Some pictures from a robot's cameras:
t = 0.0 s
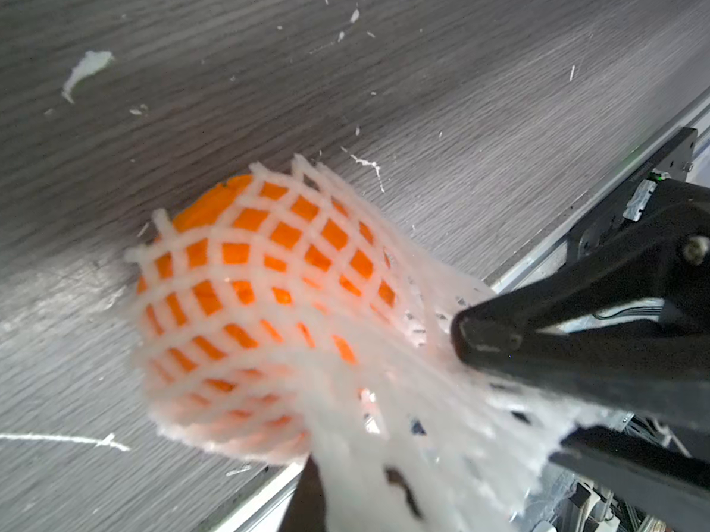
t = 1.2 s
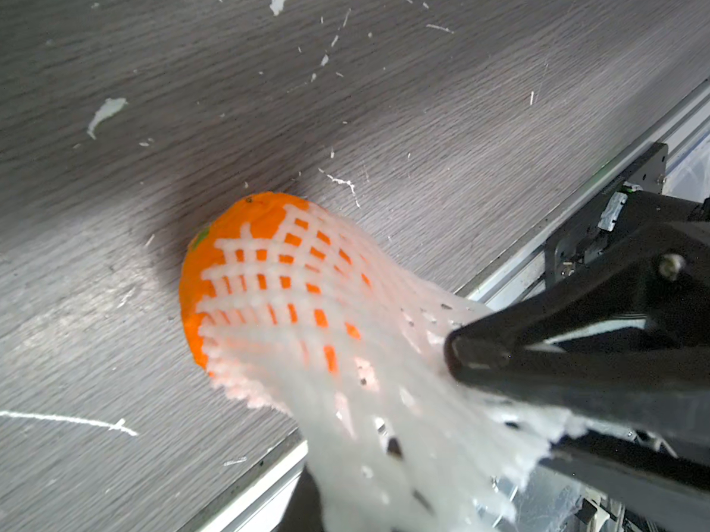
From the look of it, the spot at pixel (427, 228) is 0.242 m from the camera.
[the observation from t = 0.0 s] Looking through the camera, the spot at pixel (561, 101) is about 0.237 m away.
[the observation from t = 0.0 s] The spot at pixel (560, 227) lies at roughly 0.299 m from the camera.
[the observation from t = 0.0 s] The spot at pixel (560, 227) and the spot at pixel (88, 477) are 0.309 m apart.
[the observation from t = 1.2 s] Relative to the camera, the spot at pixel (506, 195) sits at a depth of 0.279 m.
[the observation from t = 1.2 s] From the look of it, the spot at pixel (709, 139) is 0.485 m from the camera.
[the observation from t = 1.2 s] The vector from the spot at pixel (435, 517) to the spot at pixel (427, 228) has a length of 0.184 m.
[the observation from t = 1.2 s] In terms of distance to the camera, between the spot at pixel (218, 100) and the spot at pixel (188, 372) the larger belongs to the spot at pixel (188, 372).
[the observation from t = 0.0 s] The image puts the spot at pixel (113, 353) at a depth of 0.135 m.
